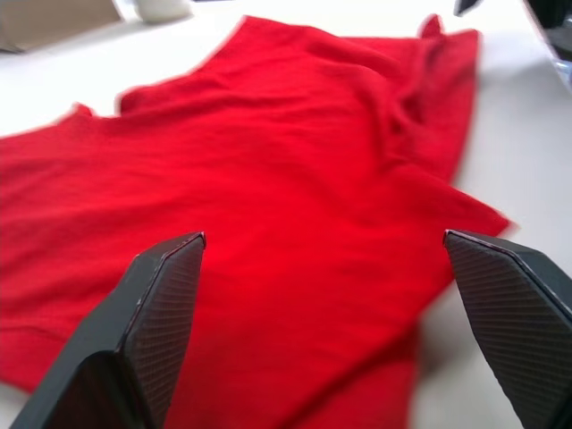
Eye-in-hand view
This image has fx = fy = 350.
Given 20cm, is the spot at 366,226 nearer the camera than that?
Yep.
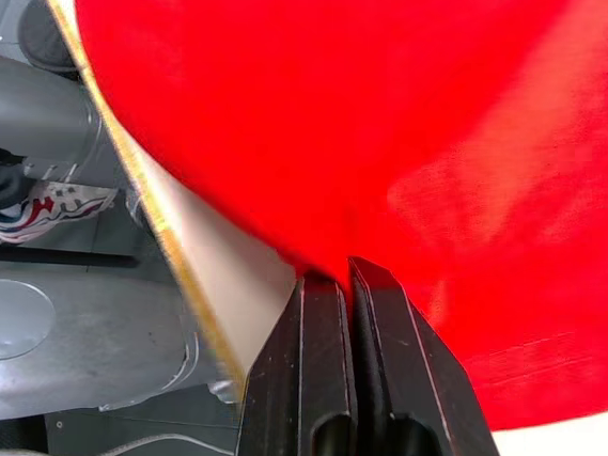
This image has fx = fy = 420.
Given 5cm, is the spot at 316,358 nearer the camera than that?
Nope.
